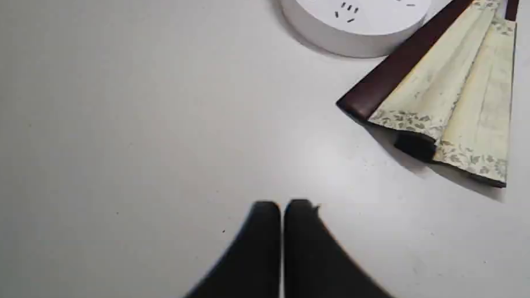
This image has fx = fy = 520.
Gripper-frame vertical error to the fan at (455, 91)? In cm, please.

It's 6.6 centimetres down.

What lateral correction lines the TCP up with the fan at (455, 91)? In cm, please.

I'd say 15.5 centimetres right.

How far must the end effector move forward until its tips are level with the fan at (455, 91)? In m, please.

Close to 0.319 metres.

